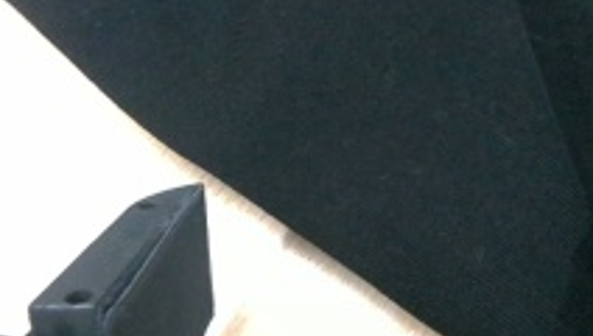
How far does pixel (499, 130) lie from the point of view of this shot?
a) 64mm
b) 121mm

b

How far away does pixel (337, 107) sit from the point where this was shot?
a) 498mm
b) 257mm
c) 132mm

c

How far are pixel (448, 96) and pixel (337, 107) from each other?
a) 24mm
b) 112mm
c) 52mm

a

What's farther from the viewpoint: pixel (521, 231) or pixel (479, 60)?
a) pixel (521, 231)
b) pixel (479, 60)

b

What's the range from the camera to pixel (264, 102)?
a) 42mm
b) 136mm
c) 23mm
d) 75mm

b

